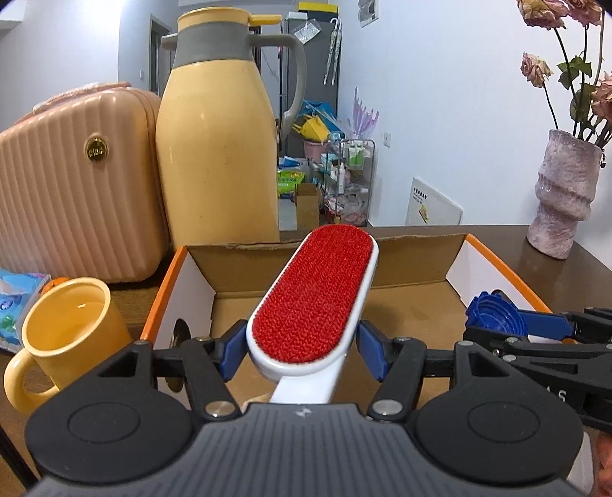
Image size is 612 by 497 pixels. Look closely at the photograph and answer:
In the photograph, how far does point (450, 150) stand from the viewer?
41.21 inches

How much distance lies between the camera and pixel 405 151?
1.424m

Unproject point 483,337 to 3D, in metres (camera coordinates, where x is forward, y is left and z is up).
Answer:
(0.147, -0.111, -0.051)

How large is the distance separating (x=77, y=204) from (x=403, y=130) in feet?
5.099

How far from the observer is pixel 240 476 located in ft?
0.127

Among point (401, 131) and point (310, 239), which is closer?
point (310, 239)

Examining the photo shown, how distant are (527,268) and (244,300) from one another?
0.445 metres

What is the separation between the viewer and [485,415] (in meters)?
0.049

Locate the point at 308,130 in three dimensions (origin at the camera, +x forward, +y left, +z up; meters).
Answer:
(2.335, -0.027, 1.088)

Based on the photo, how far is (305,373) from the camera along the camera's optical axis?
0.114m

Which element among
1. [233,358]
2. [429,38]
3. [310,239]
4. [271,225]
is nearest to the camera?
[233,358]

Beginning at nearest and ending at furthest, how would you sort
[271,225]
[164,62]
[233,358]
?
[233,358]
[271,225]
[164,62]

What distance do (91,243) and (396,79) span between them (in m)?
1.694

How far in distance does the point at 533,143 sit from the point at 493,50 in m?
0.379

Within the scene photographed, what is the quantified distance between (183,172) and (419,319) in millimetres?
287

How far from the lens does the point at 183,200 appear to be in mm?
275

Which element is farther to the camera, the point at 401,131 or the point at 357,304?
the point at 401,131

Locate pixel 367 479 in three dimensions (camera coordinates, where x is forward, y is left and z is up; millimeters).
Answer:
(38, -11, -40)

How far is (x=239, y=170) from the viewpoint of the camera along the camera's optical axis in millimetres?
276

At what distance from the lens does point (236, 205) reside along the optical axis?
29.1cm

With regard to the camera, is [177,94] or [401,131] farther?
[401,131]

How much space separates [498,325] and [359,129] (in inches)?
84.30

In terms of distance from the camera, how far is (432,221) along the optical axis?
3.980ft
